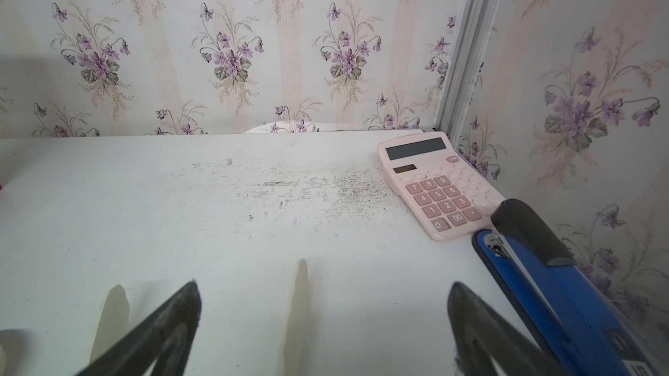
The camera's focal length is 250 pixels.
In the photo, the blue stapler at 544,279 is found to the right of the gripper.
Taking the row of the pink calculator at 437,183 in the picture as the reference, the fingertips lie below it.
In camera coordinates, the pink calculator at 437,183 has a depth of 32.4 cm.
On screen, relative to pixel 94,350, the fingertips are higher.
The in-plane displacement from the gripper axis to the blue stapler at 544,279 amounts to 17.7 cm to the right and 8.1 cm down.
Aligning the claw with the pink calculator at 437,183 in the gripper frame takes 15.3 cm to the right and 8.8 cm down.
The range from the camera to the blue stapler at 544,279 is 19.5 cm.
